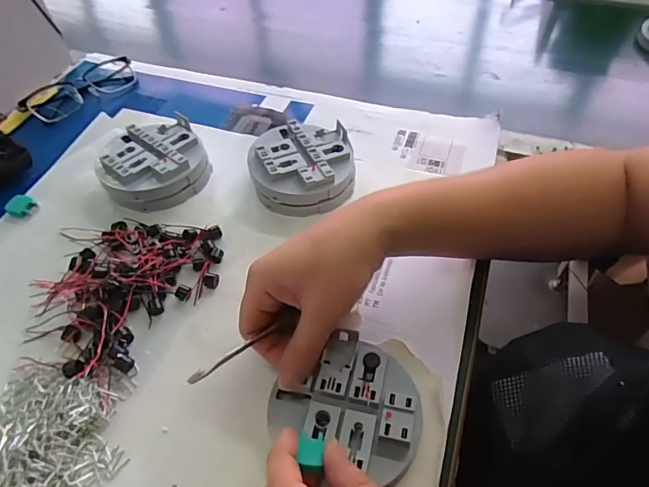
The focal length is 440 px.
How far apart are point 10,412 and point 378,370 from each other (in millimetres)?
260

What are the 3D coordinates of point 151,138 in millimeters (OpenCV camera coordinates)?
(-175, -107, 453)

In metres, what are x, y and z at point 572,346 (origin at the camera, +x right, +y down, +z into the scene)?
(0.247, 0.102, 0.434)

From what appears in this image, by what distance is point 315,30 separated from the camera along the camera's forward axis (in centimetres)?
109.2

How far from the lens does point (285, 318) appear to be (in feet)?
1.035

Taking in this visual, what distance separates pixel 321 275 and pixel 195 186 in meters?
0.220

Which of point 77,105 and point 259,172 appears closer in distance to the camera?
point 259,172

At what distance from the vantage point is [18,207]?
43.7cm

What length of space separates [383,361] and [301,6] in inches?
36.02

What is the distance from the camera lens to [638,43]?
63.9 cm

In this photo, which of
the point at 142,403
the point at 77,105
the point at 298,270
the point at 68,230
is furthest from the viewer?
the point at 77,105

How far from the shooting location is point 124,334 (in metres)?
0.350

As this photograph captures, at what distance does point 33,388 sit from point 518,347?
0.431 metres

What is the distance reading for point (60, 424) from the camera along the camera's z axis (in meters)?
0.301

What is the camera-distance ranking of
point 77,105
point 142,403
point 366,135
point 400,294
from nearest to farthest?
point 142,403, point 400,294, point 366,135, point 77,105

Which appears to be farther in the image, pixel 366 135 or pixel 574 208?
pixel 366 135

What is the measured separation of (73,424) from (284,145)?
289 millimetres

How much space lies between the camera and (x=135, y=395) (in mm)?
326

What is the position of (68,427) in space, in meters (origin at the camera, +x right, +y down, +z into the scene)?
(-0.171, 0.123, 0.301)

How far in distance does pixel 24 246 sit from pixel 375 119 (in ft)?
1.251

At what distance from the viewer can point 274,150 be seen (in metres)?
0.433

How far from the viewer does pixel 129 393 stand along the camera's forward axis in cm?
32.7

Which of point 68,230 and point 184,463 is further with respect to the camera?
point 68,230
